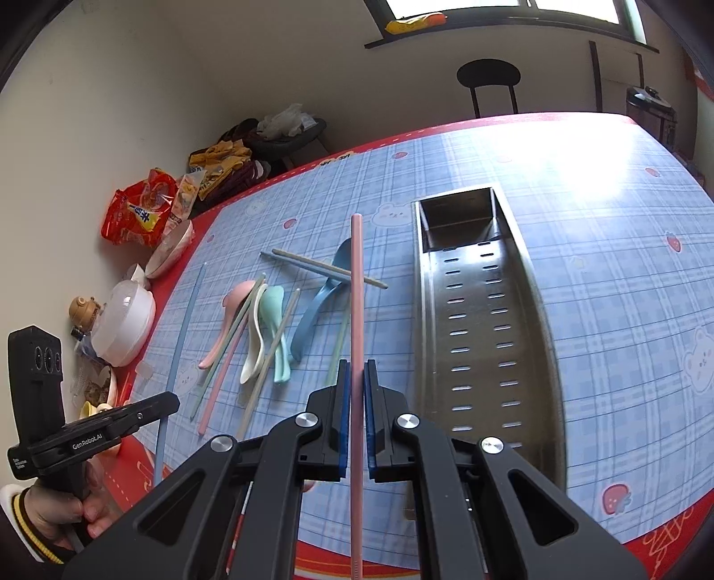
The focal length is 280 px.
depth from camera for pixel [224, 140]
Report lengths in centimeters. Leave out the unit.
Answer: 95.5
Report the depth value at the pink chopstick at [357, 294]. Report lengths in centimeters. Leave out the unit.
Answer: 14.5
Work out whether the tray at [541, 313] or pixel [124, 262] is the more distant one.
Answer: pixel [124, 262]
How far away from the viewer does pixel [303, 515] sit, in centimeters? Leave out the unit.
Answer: 17.4
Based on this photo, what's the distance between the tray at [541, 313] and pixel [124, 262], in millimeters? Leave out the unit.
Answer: 1009
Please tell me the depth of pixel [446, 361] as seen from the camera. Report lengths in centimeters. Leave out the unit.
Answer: 20.9
